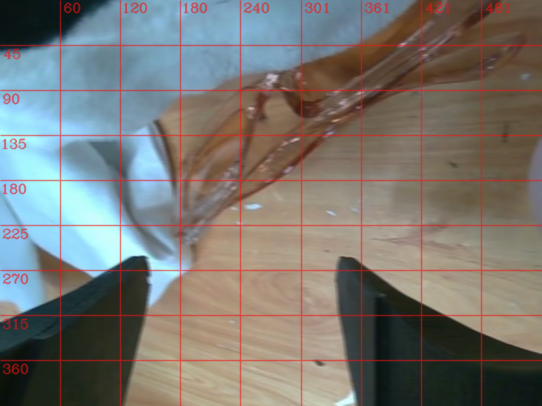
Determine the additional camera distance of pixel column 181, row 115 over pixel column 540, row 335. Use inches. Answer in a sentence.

From the viewpoint, pixel column 181, row 115 is farther than pixel column 540, row 335 by approximately 1.7 inches.

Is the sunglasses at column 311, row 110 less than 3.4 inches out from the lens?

nope

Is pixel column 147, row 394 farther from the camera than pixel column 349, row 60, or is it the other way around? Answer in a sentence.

Measured from the camera, the farther of pixel column 147, row 394 and pixel column 349, row 60 is pixel column 147, row 394.

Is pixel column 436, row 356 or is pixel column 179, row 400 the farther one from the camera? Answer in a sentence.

Between pixel column 436, row 356 and pixel column 179, row 400, the one lying at greater depth is pixel column 179, row 400.

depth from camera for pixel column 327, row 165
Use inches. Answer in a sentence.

Looking through the camera, pixel column 327, row 165 is about 6.9 inches away.

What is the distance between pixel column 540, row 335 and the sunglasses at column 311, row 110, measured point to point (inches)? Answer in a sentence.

Going straight from pixel column 540, row 335 to the sunglasses at column 311, row 110 covers 4.6 inches.

